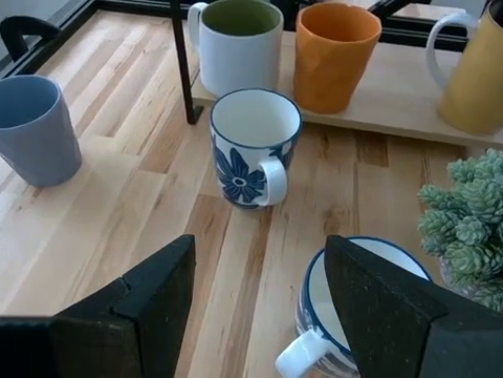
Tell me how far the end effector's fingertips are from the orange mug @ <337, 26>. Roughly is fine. 371 millimetres.
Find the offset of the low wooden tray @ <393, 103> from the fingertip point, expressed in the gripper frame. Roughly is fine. 193 millimetres right / 14 millimetres up / 350 millimetres forward.
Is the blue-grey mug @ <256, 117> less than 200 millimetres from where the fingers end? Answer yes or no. No.
